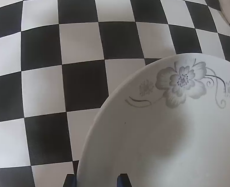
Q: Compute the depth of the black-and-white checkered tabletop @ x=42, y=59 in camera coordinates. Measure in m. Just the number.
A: 0.161
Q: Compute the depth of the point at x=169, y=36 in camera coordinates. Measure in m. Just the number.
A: 0.191
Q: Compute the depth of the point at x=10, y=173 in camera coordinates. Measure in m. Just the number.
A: 0.136
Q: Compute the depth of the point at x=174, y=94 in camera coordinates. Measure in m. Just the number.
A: 0.143
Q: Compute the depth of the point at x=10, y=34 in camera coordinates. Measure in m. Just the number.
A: 0.160
